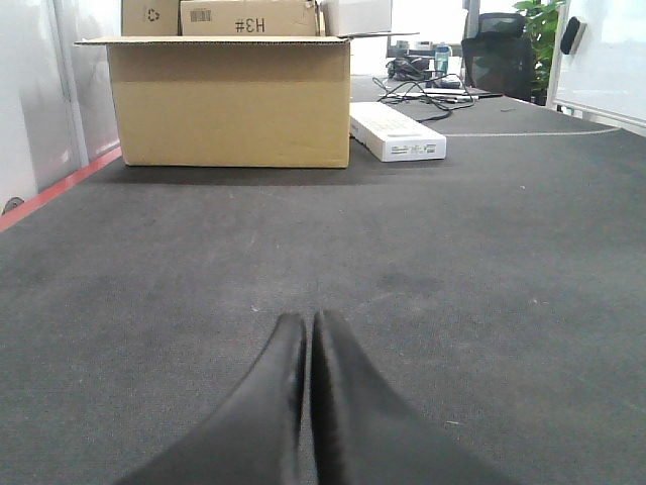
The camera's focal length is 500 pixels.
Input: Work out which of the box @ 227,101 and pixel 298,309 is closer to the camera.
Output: pixel 298,309
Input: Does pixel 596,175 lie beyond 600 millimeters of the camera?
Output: yes
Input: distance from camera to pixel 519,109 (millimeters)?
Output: 1669 millimeters
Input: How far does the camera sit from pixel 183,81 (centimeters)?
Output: 91.2 centimeters
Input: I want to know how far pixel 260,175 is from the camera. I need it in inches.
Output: 36.8 inches
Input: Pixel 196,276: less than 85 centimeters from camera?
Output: yes
